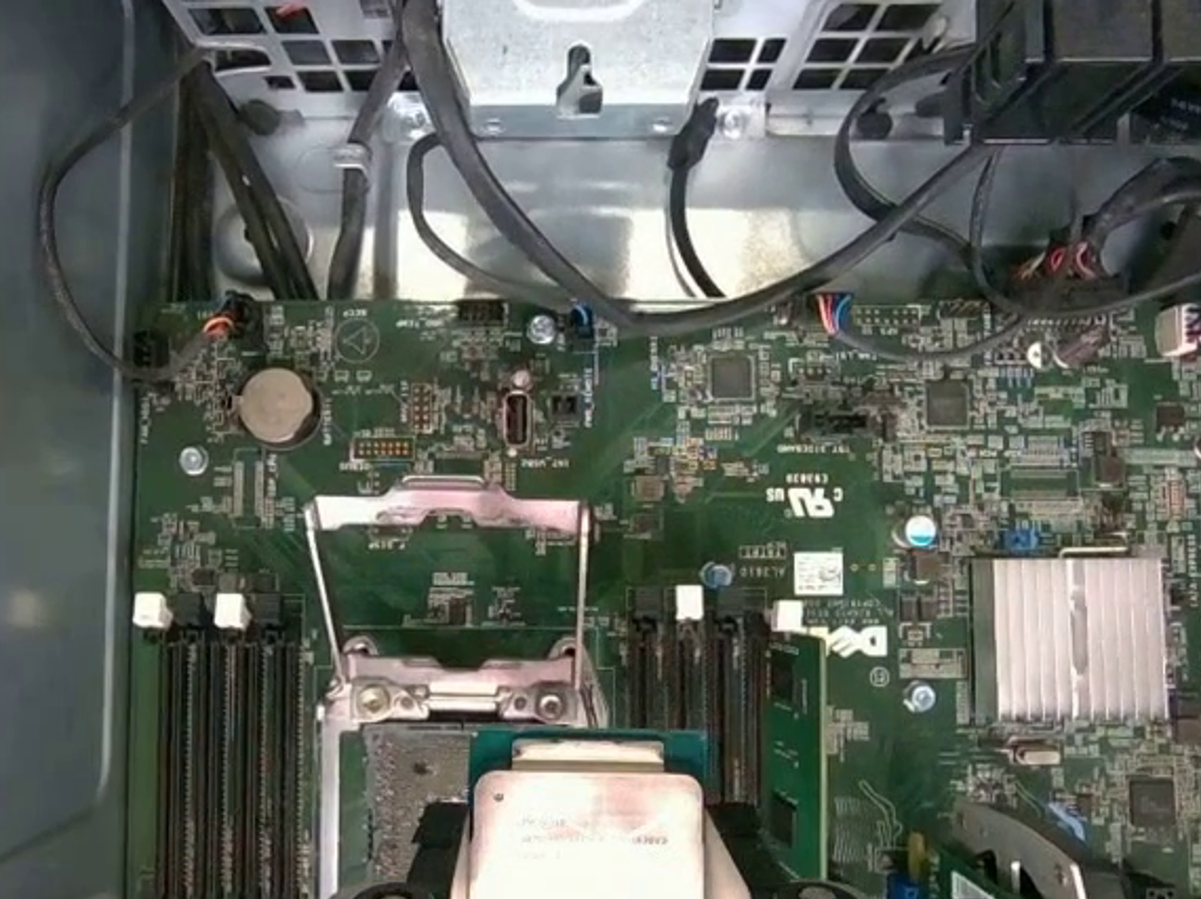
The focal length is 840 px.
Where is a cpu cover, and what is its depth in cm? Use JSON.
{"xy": [445, 504], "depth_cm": 22.1}
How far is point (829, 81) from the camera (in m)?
0.232
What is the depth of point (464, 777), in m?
0.215
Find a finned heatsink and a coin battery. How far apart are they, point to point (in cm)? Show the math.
Finned heatsink: at (1067, 634), depth ≈ 21.0 cm
Coin battery: at (277, 407), depth ≈ 22.2 cm
Offset across the image ≈ 21.2 cm
Depth offset = 22.2 − 21.0 = 1.2 cm
Straight-line distance = √(offset across the image² + depth offset²) = √(21.2² + 1.2²) = 21.2 cm
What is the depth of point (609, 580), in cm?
22.4
